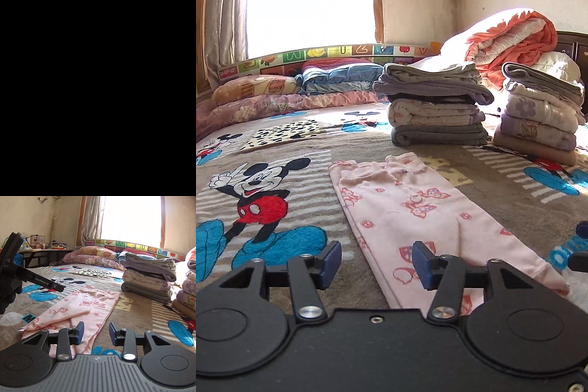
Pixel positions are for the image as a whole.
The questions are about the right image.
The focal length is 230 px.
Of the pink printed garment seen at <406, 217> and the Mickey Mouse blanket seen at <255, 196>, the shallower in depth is the pink printed garment.
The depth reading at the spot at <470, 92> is 46.6 centimeters.
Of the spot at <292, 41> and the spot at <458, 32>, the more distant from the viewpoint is the spot at <458, 32>.
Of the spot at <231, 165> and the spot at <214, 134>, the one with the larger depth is the spot at <214, 134>.
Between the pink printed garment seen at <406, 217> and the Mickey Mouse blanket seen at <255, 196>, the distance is 24.3 centimeters.
